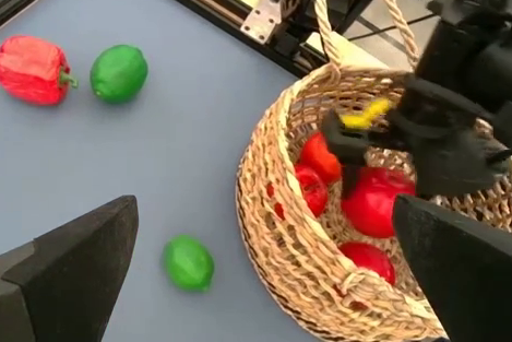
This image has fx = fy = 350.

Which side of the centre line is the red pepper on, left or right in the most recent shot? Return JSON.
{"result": "left"}
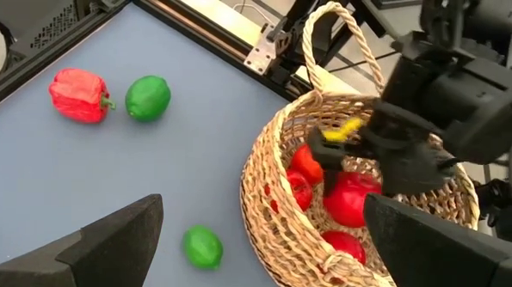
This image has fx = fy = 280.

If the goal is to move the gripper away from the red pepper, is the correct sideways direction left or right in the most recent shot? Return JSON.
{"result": "right"}
